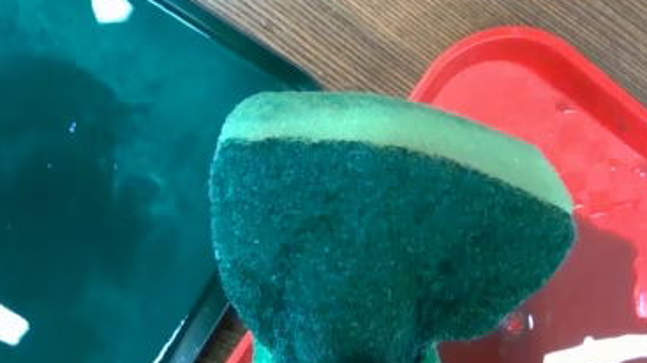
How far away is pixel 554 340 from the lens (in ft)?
0.960

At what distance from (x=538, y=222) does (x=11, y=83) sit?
0.231 metres

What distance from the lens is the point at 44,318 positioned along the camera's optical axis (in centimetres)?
26.8

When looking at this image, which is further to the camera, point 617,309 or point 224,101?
point 617,309

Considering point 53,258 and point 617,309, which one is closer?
point 53,258

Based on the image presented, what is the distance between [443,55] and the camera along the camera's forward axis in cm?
24.8

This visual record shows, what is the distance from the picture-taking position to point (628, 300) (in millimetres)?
292

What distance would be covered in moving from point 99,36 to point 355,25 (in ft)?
0.358

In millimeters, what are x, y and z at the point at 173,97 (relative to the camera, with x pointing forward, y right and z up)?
(254, -65, 36)

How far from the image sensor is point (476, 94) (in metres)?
0.265

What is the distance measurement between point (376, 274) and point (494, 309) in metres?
0.025

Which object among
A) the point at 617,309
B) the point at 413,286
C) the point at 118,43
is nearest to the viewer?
the point at 413,286

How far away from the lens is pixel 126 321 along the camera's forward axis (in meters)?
0.271

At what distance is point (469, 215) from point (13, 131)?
223mm

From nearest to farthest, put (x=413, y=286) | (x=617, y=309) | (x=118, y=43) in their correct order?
1. (x=413, y=286)
2. (x=118, y=43)
3. (x=617, y=309)

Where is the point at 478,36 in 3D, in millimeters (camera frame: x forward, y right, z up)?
(247, 68, 63)

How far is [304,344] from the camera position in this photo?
0.321 ft

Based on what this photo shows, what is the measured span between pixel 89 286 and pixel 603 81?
254 millimetres

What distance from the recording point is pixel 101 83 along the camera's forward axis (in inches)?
9.89

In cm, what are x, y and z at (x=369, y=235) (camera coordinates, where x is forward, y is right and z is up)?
(9.4, 0.8, -0.9)

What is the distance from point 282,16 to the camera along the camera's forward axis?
10.06 inches

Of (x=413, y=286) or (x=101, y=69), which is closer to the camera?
(x=413, y=286)
